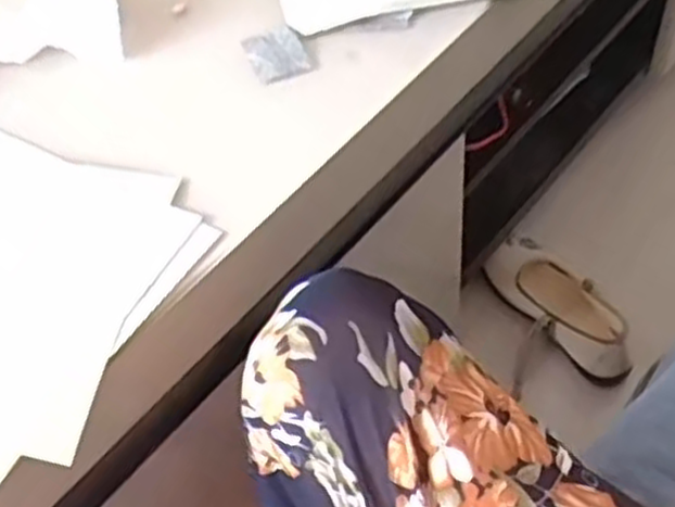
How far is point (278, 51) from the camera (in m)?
0.55
